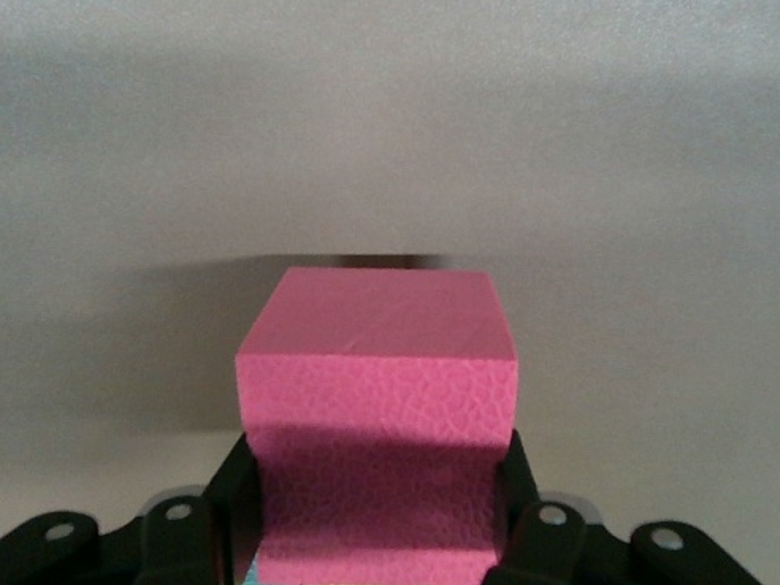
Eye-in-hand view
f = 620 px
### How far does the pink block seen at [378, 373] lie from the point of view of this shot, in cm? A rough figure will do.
Depth: 13 centimetres.

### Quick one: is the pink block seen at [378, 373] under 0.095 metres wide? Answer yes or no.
yes

